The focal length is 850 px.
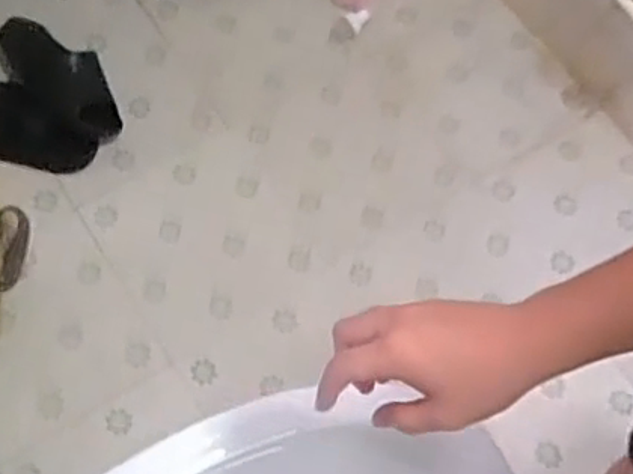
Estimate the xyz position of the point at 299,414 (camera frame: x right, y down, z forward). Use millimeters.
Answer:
(-19, 175, 843)

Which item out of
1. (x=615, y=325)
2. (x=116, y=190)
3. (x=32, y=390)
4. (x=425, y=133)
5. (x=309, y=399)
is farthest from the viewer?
(x=425, y=133)

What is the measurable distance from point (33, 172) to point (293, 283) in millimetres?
443

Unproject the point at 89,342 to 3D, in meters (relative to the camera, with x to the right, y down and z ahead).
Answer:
(-0.333, 0.155, 1.211)

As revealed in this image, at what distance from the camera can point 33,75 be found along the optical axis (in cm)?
132.5

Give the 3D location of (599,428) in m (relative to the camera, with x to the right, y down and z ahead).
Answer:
(0.393, 0.271, 1.282)

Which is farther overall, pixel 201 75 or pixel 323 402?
pixel 201 75

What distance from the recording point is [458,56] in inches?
60.14

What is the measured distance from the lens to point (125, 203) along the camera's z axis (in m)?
1.302

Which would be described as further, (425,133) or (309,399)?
(425,133)

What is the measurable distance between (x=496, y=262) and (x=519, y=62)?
1.142ft

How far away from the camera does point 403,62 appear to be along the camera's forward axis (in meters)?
1.538

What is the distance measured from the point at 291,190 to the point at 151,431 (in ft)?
1.461

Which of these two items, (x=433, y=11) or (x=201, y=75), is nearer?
(x=201, y=75)

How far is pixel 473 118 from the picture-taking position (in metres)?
1.492

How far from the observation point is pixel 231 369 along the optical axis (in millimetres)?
1259

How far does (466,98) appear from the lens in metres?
1.493

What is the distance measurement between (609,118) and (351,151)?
0.438 metres

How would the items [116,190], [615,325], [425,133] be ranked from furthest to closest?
[425,133]
[116,190]
[615,325]

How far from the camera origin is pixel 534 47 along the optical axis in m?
1.507

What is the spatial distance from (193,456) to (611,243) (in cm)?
85.9

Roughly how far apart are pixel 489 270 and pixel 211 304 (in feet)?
1.489

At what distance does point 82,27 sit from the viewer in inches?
55.04
